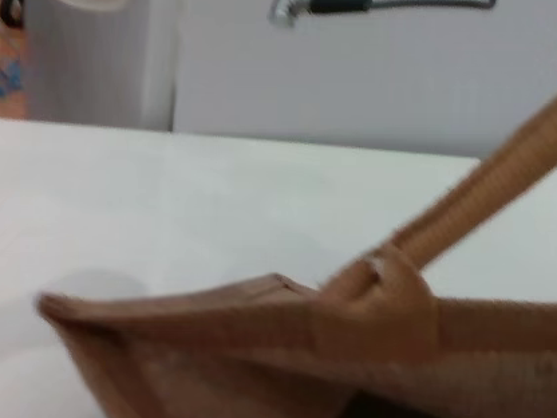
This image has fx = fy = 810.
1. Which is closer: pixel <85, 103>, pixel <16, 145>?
pixel <16, 145>
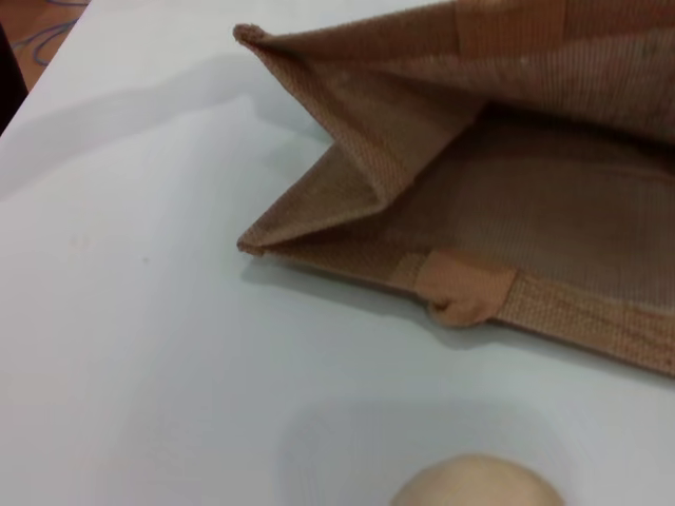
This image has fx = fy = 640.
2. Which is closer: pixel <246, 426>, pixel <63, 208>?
pixel <246, 426>
